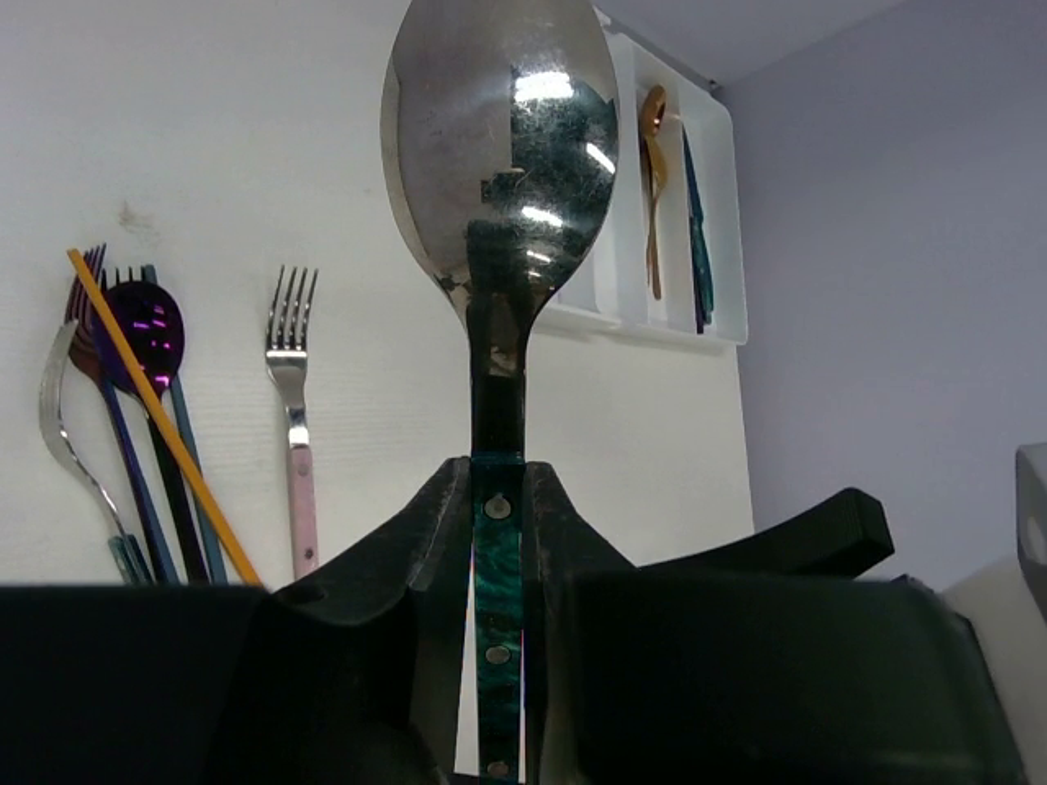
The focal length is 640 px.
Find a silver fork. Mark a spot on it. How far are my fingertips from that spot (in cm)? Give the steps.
Where the fingertips would meet: pixel (493, 475), depth ~ 14.9 cm
Silver fork: pixel (288, 314), depth ~ 35.9 cm
Ahead = object depth - fingertip depth = 35.9 - 14.9 = 21.0 cm
Right of the fingertips ~ -12.3 cm
Down from the fingertips ~ -6.6 cm
Straight-line distance = sqrt(ahead**2 + right**2 + down**2) = sqrt(21.0**2 + (-12.3)**2 + (-6.6)**2) = 25.2 cm
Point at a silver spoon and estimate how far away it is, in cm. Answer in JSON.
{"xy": [499, 102], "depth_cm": 11.7}
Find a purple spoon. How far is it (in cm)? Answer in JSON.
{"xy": [148, 311], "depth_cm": 28.8}
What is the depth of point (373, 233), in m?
0.404
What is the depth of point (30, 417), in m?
0.273
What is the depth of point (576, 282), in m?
0.535
